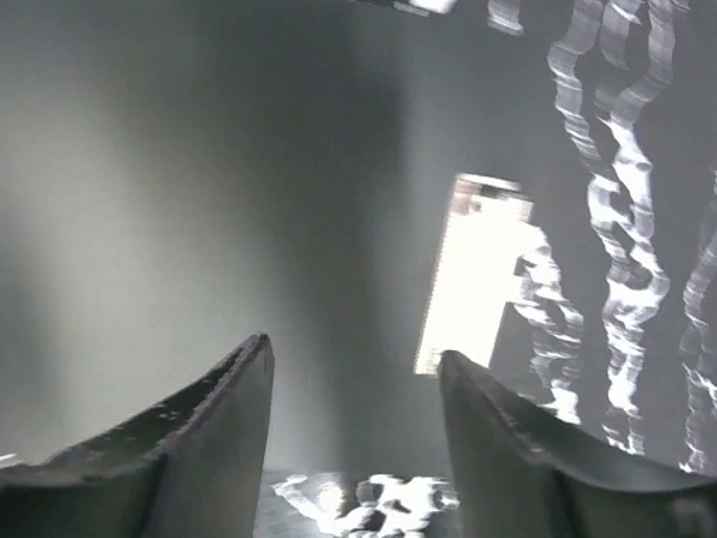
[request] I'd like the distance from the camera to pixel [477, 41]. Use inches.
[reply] around 9 in
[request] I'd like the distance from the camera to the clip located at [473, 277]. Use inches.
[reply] around 10 in
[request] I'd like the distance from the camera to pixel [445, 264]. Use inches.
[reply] around 10 in
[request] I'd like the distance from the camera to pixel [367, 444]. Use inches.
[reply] around 11 in
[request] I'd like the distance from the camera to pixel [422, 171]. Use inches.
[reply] around 10 in
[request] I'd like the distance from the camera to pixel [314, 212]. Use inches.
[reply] around 10 in
